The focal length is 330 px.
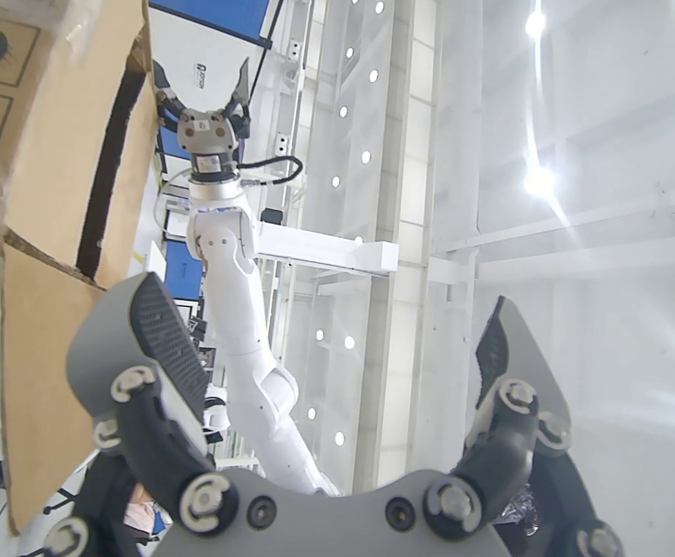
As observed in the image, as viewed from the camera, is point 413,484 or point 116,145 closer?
point 413,484

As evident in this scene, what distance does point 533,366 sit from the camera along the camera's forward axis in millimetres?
87

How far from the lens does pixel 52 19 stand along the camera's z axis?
0.463 ft

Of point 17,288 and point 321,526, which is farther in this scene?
point 17,288

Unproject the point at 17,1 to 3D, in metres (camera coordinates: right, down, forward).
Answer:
(-0.149, -0.129, 0.135)

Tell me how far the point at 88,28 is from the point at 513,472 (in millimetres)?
272

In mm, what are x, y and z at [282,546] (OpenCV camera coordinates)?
(-10, 48, 57)

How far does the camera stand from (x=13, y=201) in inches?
5.44

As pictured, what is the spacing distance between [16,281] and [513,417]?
0.683 feet

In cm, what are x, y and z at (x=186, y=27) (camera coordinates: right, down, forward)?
(-126.2, -209.9, 264.2)

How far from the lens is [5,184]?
133 millimetres

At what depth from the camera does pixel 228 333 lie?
47.8 centimetres

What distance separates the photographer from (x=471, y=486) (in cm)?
6.4

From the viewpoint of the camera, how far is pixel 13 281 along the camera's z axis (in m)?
0.145

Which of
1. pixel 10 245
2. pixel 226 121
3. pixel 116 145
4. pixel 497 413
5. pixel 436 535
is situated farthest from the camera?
pixel 226 121

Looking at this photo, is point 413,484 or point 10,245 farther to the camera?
point 10,245

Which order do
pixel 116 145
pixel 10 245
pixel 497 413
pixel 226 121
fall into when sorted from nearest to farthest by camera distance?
pixel 497 413
pixel 10 245
pixel 116 145
pixel 226 121

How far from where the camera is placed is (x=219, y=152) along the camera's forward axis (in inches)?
17.19

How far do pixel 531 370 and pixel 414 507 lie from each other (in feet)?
0.159

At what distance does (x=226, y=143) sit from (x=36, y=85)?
0.309 m

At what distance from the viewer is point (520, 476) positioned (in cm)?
6.5

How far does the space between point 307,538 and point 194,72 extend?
399.2 centimetres
